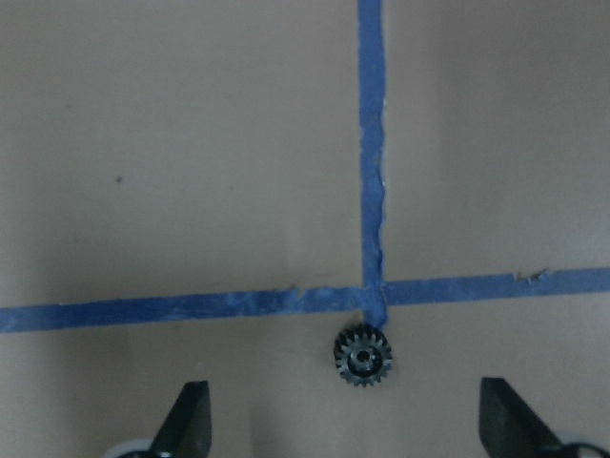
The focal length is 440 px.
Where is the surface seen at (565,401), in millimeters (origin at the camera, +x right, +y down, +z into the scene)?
(107, 71, 183)

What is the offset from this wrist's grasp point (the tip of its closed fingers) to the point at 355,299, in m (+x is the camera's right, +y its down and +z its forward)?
(0.006, -0.031, 0.013)

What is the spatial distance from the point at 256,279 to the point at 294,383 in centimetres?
4.5

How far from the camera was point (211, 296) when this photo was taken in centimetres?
17.1

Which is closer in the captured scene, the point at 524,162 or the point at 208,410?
the point at 208,410

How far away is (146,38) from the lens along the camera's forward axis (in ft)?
0.51

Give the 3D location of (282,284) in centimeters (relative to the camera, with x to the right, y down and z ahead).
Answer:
(-1.0, 2.1, 17.1)

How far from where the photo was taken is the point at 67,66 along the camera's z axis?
157mm

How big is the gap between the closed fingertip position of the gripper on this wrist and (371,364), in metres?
0.02

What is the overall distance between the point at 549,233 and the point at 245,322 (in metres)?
0.12

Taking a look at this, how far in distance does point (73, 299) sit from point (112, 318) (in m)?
0.02

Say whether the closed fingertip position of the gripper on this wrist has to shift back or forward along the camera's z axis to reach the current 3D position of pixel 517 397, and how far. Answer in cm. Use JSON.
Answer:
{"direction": "back", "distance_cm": 3.0}

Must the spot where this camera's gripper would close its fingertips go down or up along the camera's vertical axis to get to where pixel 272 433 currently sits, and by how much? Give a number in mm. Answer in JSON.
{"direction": "down", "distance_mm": 25}

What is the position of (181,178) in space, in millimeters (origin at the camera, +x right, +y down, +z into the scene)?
(-47, -19, 164)

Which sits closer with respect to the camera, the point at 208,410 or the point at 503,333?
the point at 208,410

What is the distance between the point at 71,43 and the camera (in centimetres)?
15.6

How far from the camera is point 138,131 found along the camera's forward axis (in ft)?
0.53

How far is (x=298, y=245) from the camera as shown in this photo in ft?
0.56

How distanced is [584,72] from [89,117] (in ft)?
0.60

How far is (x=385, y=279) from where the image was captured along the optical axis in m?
0.17

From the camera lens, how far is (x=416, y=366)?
0.18 meters

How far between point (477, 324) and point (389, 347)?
0.04 m

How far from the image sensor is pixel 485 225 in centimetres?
17.1
